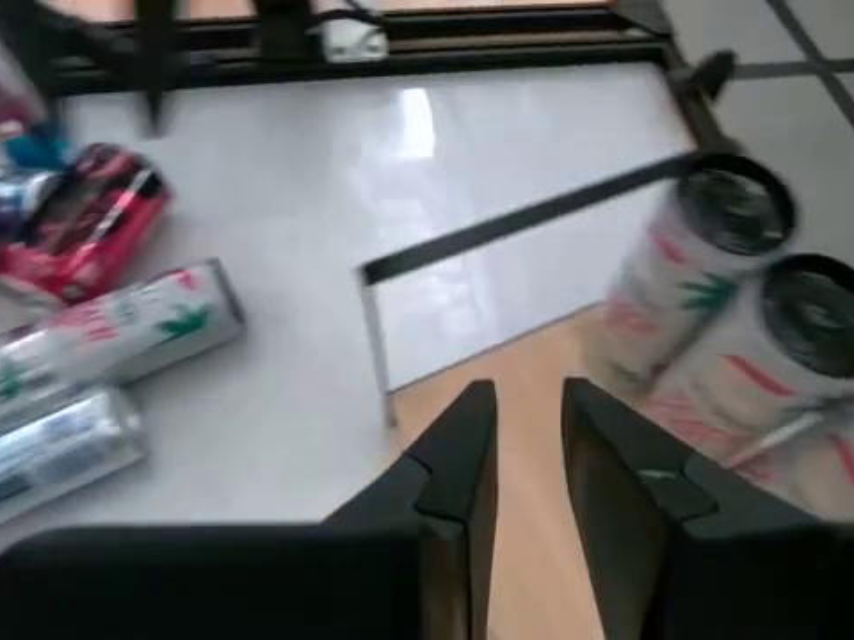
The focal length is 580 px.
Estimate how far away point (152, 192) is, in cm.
41.0
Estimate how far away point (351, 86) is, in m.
0.541
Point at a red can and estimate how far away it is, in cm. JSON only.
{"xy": [80, 239], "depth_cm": 37.4}
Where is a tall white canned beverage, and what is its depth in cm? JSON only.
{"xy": [721, 228], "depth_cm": 23.7}
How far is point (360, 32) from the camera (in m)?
0.534
